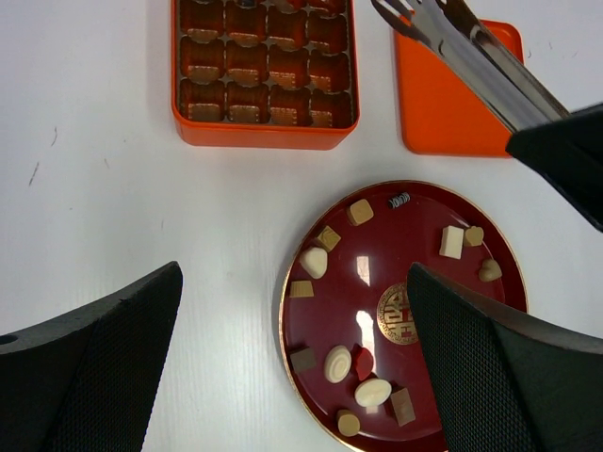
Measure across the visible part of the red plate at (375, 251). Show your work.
Actual size ≈ 29.5 cm
Opposite edges: (325, 428), (459, 197)
Apparent size = √((459 - 325)² + (428 - 197)²) = 267 px
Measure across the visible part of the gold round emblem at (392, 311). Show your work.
Actual size ≈ 6.3 cm
Opposite edges: (388, 288), (400, 344)
Apparent size = √((400 - 388)² + (344 - 288)²) = 57 px
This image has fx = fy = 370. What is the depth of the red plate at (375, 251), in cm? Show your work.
Depth = focal length · actual size / apparent size = 370 · 29.5 / 267 = 40.9 cm
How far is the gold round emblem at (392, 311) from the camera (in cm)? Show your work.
Depth = focal length · actual size / apparent size = 370 · 6.3 / 57 = 40.9 cm
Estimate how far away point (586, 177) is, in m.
0.189
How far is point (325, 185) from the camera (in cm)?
42.0
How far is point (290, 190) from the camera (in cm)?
40.9
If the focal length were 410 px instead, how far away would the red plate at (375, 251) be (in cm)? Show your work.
Depth = focal length · actual size / apparent size = 410 · 29.5 / 267 = 45.3 cm
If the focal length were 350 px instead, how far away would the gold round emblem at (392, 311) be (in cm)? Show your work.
Depth = focal length · actual size / apparent size = 350 · 6.3 / 57 = 38.7 cm
